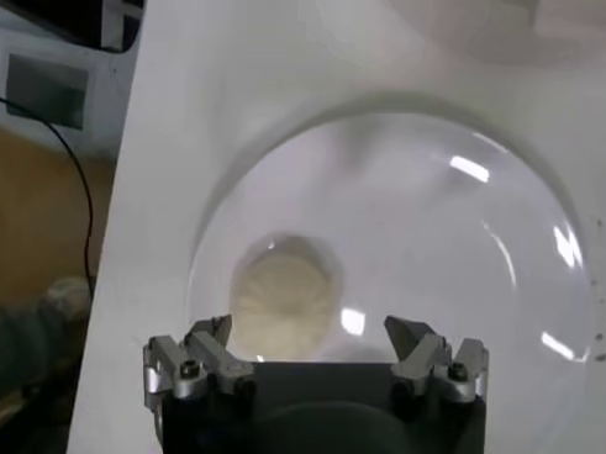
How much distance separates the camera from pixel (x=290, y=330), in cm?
31.3 cm
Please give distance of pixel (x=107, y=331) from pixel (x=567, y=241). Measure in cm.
37.3 cm
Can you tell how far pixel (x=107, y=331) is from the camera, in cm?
32.7 cm
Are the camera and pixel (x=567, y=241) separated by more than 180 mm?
yep
